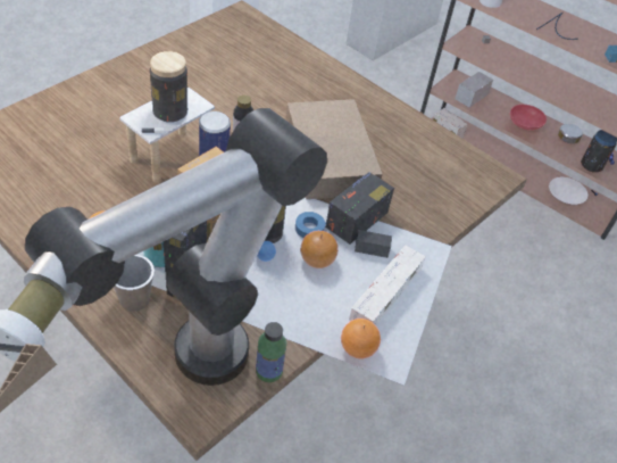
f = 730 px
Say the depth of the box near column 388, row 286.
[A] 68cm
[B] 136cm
B
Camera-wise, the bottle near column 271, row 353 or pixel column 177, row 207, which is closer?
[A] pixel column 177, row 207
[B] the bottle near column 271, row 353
A
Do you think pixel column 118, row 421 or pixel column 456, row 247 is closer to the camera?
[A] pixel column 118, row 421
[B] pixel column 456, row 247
A
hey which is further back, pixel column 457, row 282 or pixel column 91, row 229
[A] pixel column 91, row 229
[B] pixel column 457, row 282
B
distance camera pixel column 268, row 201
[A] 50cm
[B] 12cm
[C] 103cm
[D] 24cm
C
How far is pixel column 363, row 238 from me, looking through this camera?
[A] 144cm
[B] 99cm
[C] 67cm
A
